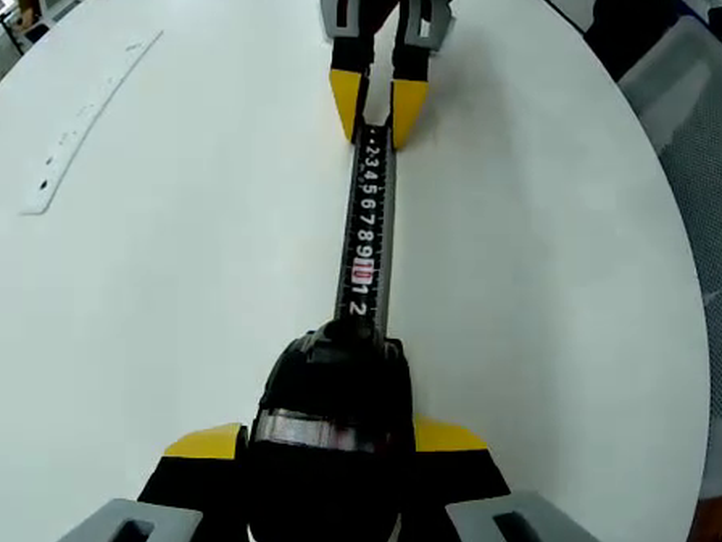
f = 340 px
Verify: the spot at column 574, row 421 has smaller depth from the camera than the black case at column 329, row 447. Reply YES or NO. NO
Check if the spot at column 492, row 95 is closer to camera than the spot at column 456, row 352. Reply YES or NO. NO
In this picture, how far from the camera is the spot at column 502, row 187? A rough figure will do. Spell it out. two hundred nine millimetres
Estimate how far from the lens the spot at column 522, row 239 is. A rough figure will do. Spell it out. one hundred ninety-four millimetres
